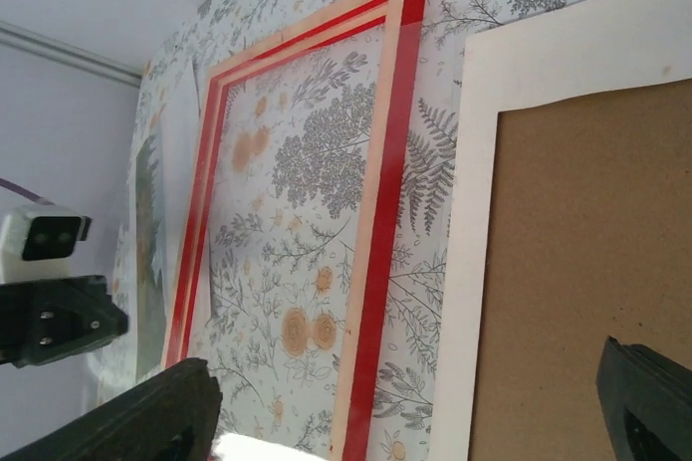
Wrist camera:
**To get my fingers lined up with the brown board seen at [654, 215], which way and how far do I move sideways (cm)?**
10.2 cm to the right

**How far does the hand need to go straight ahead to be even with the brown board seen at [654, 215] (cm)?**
9.4 cm

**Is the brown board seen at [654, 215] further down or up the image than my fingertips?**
up

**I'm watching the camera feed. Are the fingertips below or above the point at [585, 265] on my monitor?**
below

